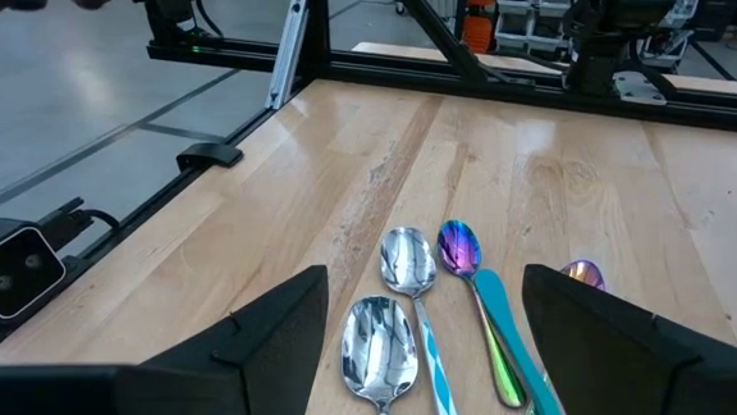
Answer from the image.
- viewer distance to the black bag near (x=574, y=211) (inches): Black bag not visible.
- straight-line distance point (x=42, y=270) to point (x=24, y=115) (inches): 108.8
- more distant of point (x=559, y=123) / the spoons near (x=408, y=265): point (x=559, y=123)
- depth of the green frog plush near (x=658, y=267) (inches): Green frog plush not found.
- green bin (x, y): Not in this picture.
